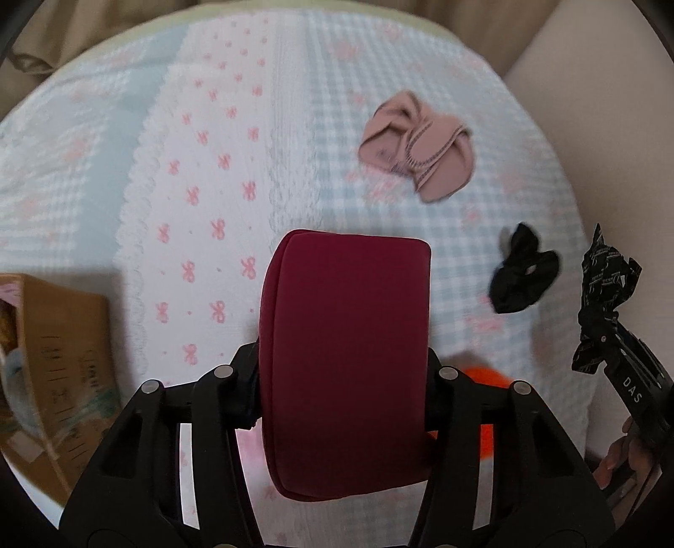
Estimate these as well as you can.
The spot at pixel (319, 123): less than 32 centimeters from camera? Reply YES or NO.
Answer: YES
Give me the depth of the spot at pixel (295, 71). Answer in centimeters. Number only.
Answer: 20.1
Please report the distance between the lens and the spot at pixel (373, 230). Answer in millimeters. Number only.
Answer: 171
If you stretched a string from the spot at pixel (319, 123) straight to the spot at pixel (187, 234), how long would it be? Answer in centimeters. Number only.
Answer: 13.2
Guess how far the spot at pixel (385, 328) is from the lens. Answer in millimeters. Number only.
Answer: 81
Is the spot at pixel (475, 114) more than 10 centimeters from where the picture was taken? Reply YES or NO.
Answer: YES
